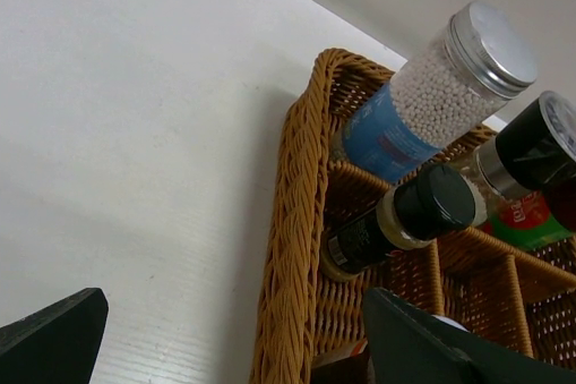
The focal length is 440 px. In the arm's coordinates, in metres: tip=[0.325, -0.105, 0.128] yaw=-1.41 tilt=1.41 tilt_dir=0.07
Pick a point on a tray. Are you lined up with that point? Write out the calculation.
Tray: pixel (538, 305)
Where the gripper would land, going straight down: (139, 372)
Gap right in the picture ≈ 0.350 m
Gap up in the picture ≈ 0.091 m
Picture right, in the arm's axes = (cos(yaw), sin(yaw)) = (cos(-1.41), sin(-1.41)) = (0.160, -0.987)
Picture up, in the arm's axes = (-sin(yaw), cos(yaw)) = (0.987, 0.160)
Move = gap right × picture right + gap up × picture up = 0.350 × (0.160, -0.987) + 0.091 × (0.987, 0.160) = (0.146, -0.331) m
Goal = tip + move = (0.325, -0.105) + (0.146, -0.331) = (0.471, -0.436) m
Distance to move = √(0.146² + (-0.331)²) = 0.362 m
Lined up (within 0.02 m)? 0.362 ≥ 0.02, so no
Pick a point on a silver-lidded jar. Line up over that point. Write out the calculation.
Silver-lidded jar: pixel (476, 65)
Where the gripper would land, going straight down: (139, 372)
Gap right in the picture ≈ 0.125 m
Gap up in the picture ≈ 0.144 m
Picture right, in the arm's axes = (cos(yaw), sin(yaw)) = (cos(-1.41), sin(-1.41)) = (0.160, -0.987)
Picture up, in the arm's axes = (-sin(yaw), cos(yaw)) = (0.987, 0.160)
Move = gap right × picture right + gap up × picture up = 0.125 × (0.160, -0.987) + 0.144 × (0.987, 0.160) = (0.162, -0.100) m
Goal = tip + move = (0.325, -0.105) + (0.162, -0.100) = (0.487, -0.205) m
Distance to move = √(0.162² + (-0.100)²) = 0.190 m
Already lined up (within 0.02 m)? 0.190 ≥ 0.02, so no
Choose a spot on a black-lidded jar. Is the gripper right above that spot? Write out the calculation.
Black-lidded jar: pixel (433, 204)
Where the gripper would land, going straight down: (139, 372)
Gap right in the picture ≈ 0.117 m
Gap up in the picture ≈ 0.075 m
Picture right, in the arm's axes = (cos(yaw), sin(yaw)) = (cos(-1.41), sin(-1.41)) = (0.160, -0.987)
Picture up, in the arm's axes = (-sin(yaw), cos(yaw)) = (0.987, 0.160)
Move = gap right × picture right + gap up × picture up = 0.117 × (0.160, -0.987) + 0.075 × (0.987, 0.160) = (0.093, -0.103) m
Goal = tip + move = (0.325, -0.105) + (0.093, -0.103) = (0.418, -0.208) m
Distance to move = √(0.093² + (-0.103)²) = 0.139 m
Lined up (within 0.02 m)? 0.139 ≥ 0.02, so no
